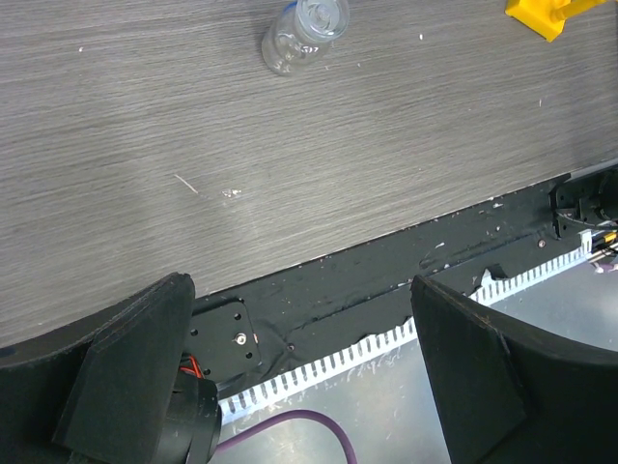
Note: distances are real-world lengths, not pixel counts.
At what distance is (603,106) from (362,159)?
1.218ft

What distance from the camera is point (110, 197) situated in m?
0.305

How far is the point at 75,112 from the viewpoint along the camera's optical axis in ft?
0.947

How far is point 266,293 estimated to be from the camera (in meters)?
0.363

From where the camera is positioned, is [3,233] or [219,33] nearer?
[3,233]

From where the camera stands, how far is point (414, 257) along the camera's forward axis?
1.381 ft

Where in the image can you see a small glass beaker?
(301,33)

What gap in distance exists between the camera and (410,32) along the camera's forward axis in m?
0.384

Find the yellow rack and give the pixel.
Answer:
(546,13)

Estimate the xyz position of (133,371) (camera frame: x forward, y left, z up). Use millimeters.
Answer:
(98, 46, -36)

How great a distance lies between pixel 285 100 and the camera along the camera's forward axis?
0.346 m

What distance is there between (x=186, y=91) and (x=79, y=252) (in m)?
0.158

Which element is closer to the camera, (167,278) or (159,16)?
(167,278)

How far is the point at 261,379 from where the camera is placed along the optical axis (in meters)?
0.371

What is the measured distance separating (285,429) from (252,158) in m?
0.276

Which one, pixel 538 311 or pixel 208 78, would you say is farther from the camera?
pixel 538 311

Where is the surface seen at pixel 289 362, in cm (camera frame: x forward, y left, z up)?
(37.9, 2.1, -12.9)

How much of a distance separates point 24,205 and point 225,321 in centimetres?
18.4

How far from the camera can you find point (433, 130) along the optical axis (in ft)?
1.340
